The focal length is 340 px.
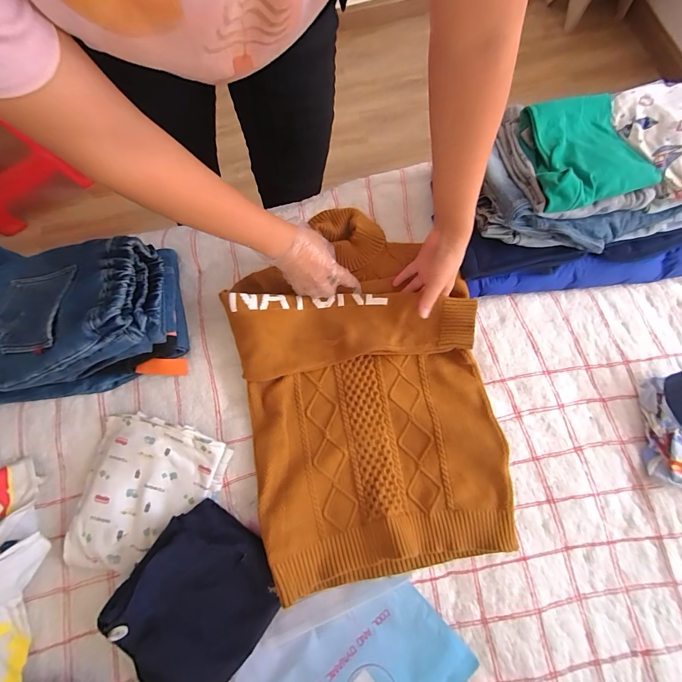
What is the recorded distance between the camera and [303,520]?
465mm

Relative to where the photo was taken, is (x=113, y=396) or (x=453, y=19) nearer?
(x=453, y=19)

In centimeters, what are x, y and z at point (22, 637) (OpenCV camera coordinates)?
(-41.0, 38.3, 43.3)

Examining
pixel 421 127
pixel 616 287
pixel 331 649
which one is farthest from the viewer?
pixel 421 127

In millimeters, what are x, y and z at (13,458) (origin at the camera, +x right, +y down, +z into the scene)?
(-502, 180, 519)

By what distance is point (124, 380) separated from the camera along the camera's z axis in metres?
0.561

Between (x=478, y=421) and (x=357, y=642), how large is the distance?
1.110ft

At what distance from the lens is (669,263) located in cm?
52.2

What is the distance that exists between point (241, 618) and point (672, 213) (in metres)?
0.804

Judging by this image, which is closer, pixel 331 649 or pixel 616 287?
pixel 331 649

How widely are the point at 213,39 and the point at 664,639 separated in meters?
0.813

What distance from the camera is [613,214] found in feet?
1.517

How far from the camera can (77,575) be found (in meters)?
0.476

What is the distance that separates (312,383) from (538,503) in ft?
1.214

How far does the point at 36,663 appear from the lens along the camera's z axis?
1.439 ft

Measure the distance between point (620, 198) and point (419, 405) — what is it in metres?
0.389

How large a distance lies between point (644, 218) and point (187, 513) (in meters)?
0.757

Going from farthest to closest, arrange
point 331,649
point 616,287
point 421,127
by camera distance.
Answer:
point 421,127 > point 616,287 > point 331,649

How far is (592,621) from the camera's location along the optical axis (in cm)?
44.1

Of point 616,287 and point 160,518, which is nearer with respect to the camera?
point 160,518

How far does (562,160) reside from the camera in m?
0.437

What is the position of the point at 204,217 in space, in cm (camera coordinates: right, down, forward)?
(-14.2, -12.8, 35.2)

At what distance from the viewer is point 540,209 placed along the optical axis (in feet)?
1.386
